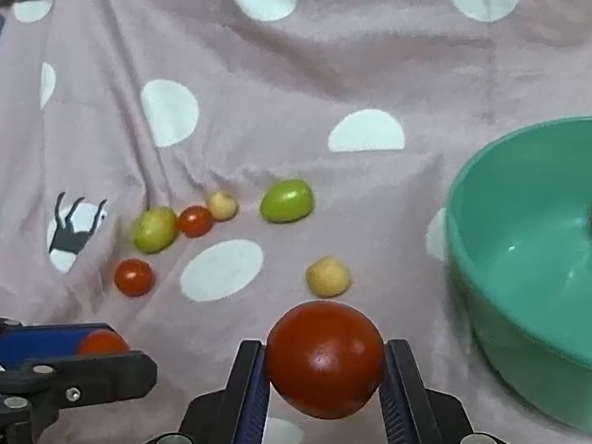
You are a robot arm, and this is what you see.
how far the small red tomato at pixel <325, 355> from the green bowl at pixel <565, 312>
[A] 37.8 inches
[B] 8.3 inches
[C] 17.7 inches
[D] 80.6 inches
[B] 8.3 inches
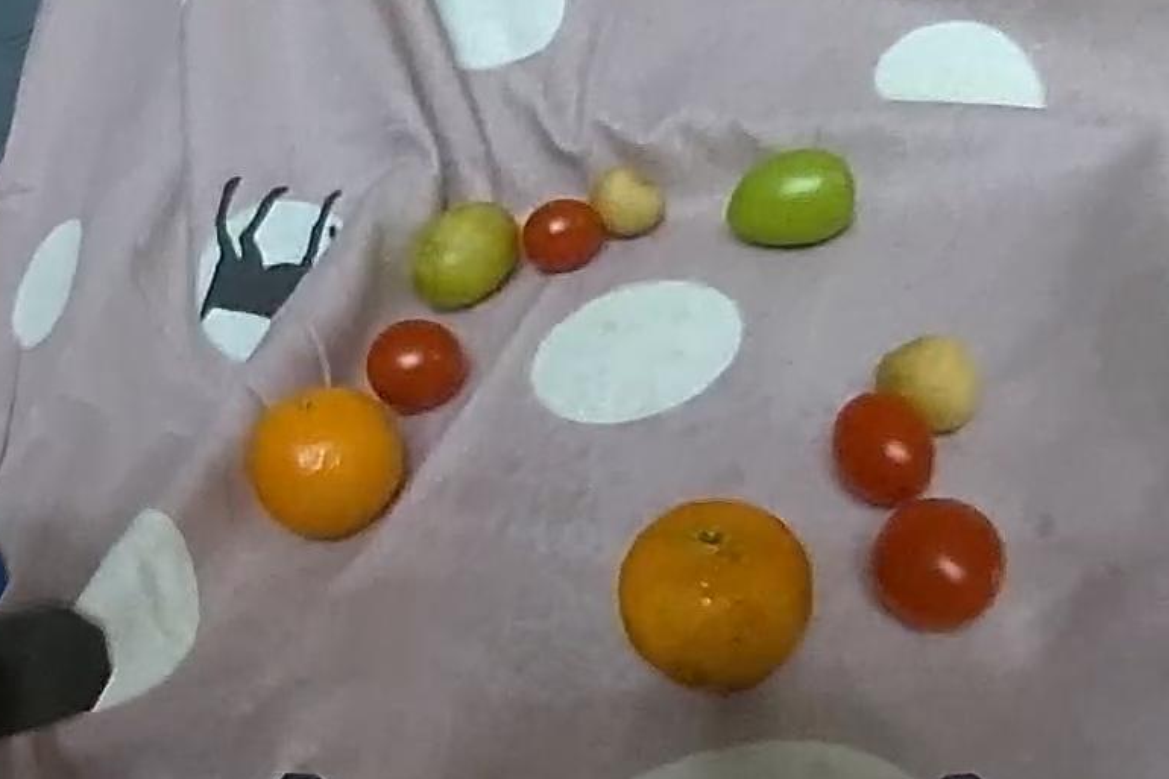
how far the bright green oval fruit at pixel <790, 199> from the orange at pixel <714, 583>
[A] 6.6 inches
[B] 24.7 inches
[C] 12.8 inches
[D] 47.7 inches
[A] 6.6 inches
